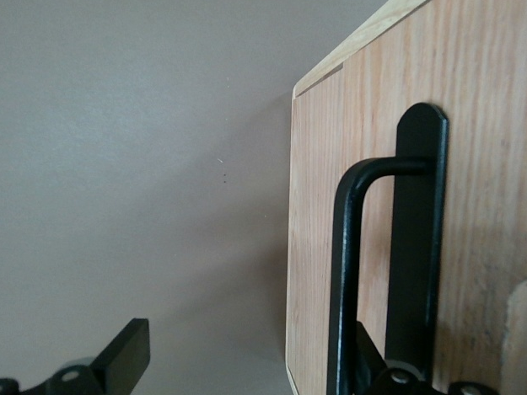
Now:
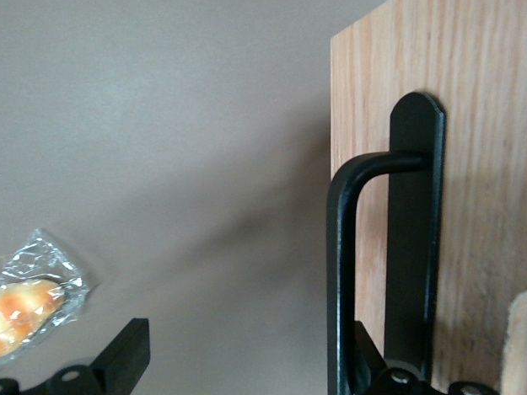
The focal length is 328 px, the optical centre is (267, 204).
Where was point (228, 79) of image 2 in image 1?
[88, 94]
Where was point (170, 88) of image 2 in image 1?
[23, 99]
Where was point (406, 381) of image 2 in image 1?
on the gripper
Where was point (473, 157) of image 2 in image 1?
moved
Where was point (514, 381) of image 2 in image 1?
moved
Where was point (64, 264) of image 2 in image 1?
out of view
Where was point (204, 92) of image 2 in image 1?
[60, 105]
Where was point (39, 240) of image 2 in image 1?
out of view
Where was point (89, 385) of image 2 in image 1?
on the gripper
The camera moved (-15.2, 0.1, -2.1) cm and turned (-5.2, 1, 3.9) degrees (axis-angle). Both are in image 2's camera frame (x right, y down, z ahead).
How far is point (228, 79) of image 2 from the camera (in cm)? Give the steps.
Match in image 1: (88, 94)
Lens distortion: small
Corrected for the turn = (88, 94) rotated by (5.2, -1, -3.9) degrees = (66, 72)
Disparity in x = 66 − 228 = -162 px
Pixels from centre = 66 − 267 = -201 px
Depth = (focal length × move right − pixels from centre × move ahead) ÷ disparity = (328 × (-15.2) − (-201) × (-2.1)) ÷ (-162) = (-4985.6 − 422.1) ÷ (-162) = -5407.7 ÷ (-162) = 33.4 cm
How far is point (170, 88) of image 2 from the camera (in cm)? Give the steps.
Match in image 1: (23, 99)
Lens distortion: small
Corrected for the turn = (23, 99) rotated by (5.2, -1, -3.9) degrees = (-2, 82)
Disparity in x = -2 − 170 = -172 px
Pixels from centre = -2 − 267 = -269 px
Depth = (focal length × move right − pixels from centre × move ahead) ÷ disparity = (328 × (-15.2) − (-269) × (-2.1)) ÷ (-172) = (-4985.6 − 564.9) ÷ (-172) = -5550.5 ÷ (-172) = 32.3 cm
